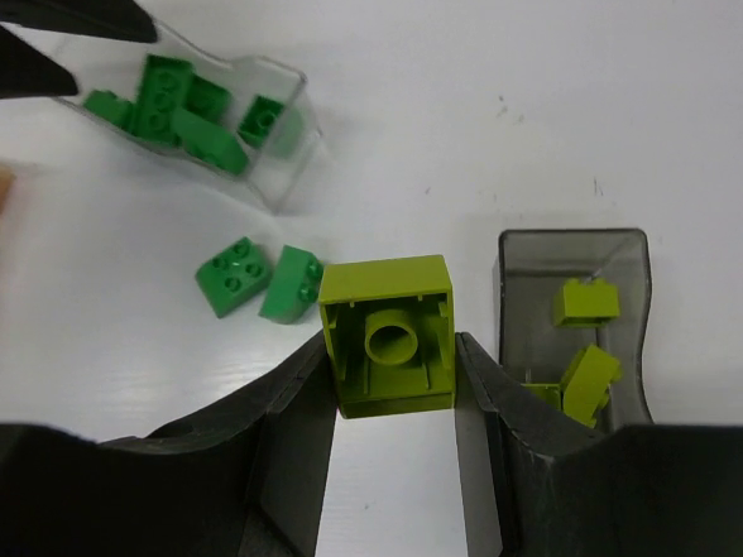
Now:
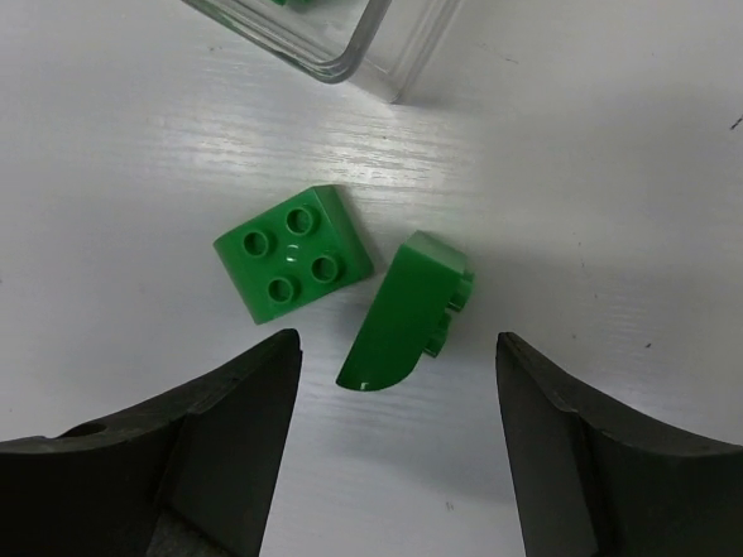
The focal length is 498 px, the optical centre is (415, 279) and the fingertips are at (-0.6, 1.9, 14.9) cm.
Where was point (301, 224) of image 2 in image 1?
[240, 250]
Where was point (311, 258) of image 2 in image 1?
[245, 264]
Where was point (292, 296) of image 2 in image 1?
[236, 286]
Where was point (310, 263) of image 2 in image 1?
[244, 267]
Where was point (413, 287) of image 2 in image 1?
[289, 262]
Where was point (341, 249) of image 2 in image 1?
[258, 261]
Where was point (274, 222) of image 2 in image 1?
[225, 253]
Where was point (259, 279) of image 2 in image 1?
[219, 280]
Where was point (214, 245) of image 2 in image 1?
[193, 277]
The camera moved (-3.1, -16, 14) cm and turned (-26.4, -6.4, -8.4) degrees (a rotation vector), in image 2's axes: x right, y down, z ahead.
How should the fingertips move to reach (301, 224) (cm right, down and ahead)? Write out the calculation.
Match in image 1: (240, 250)
Lens distortion: small
With the camera's turn undone = (240, 250) rotated by (26.4, 6.4, 8.4) degrees = (304, -25)
Shift in y = -25 − 224 = -249 px
Pixels from centre = -25 − 279 = -304 px
Depth = (focal length × move down − pixels from centre × move ahead) ÷ shift = (498 × (-16) − (-304) × 14) ÷ (-249) = (-7968 − (-4256)) ÷ (-249) = -3712 ÷ (-249) = 14.9 cm
Right of the camera = (x − centre x) × depth ÷ focal length = (301 − 415) × 14.9 ÷ 498 = -3.4 cm
Down from the camera = (y − centre y) × depth ÷ focal length = (224 − 279) × 14.9 ÷ 498 = -1.6 cm
From the fingertips = (right, down, depth) − fingertips = (-3.4, -1.6, 14.9) − (-0.6, 1.9, 14.9) = (-2.8, -3.5, 0.0) cm
Would closing now pinch that exact spot? no
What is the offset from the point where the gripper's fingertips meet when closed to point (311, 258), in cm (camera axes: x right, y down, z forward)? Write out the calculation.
Match in image 1: (245, 264)
Lens distortion: small
With the camera's turn undone = (245, 264) rotated by (26.4, 6.4, 8.4) degrees = (309, -7)
Shift in y = -7 − 258 = -265 px
Pixels from centre = -7 − 279 = -286 px
Depth = (focal length × move down − pixels from centre × move ahead) ÷ shift = (498 × (-16) − (-286) × 14) ÷ (-265) = (-7968 − (-4004)) ÷ (-265) = -3964 ÷ (-265) = 15.0 cm
Right of the camera = (x − centre x) × depth ÷ focal length = (311 − 415) × 15.0 ÷ 498 = -3.1 cm
Down from the camera = (y − centre y) × depth ÷ focal length = (258 − 279) × 15.0 ÷ 498 = -0.6 cm
From the fingertips = (right, down, depth) − fingertips = (-3.1, -0.6, 15.0) − (-0.6, 1.9, 14.9) = (-2.5, -2.5, 0.1) cm
Would closing now pinch that exact spot? no
